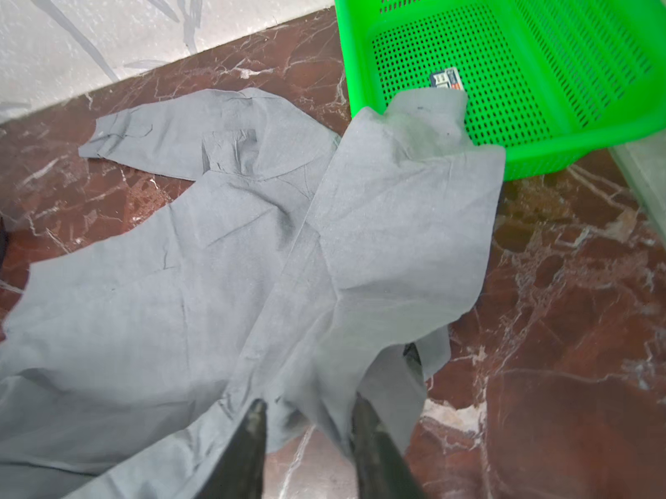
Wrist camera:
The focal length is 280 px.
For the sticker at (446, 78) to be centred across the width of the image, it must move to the left.
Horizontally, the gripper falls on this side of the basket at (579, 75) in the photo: left
